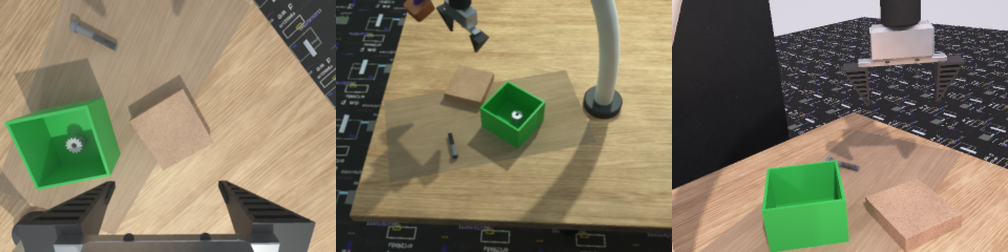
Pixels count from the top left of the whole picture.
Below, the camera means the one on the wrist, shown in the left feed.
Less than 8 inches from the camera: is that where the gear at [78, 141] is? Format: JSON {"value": false}
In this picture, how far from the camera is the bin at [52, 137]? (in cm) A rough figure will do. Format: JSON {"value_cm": 31}
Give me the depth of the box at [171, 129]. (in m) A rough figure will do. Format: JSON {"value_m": 0.29}
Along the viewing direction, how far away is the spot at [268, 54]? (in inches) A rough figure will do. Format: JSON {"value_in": 11}
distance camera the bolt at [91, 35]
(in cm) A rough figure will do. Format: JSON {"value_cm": 25}
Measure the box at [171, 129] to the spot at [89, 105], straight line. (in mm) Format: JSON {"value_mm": 120}
